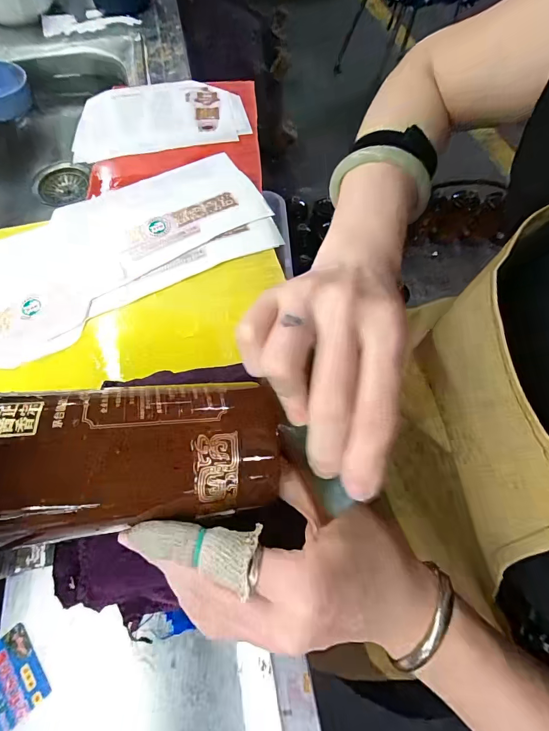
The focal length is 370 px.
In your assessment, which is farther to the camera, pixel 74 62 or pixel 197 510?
pixel 74 62

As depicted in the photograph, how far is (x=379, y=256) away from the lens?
23.4cm

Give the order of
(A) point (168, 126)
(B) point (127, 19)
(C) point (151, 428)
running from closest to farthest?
(C) point (151, 428) → (A) point (168, 126) → (B) point (127, 19)

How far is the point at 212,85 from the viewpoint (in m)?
0.483

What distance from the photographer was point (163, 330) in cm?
33.9

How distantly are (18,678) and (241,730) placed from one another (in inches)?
5.74

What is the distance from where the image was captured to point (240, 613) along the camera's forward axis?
0.203 m

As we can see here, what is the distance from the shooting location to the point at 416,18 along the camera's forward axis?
1.797 m

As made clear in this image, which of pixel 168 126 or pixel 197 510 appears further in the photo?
pixel 168 126

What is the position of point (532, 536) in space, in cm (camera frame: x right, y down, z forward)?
(11.3, 7.3, 19.1)

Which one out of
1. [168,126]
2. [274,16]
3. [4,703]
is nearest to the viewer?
[4,703]

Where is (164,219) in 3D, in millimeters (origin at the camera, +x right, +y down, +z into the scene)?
(-125, -166, 378)

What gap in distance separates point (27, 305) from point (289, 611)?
1.104 feet

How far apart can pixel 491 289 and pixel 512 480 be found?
0.301 feet

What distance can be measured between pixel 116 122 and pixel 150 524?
1.634ft

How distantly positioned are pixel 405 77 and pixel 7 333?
0.424 meters

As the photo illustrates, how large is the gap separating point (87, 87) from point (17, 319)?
20.89 inches

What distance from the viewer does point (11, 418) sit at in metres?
0.178

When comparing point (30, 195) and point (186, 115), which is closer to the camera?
point (186, 115)

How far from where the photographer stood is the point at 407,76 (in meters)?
0.283

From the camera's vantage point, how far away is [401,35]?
1807 millimetres

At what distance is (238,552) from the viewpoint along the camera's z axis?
194mm

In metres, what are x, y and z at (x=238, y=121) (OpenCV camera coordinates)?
(-0.051, -0.338, 0.455)
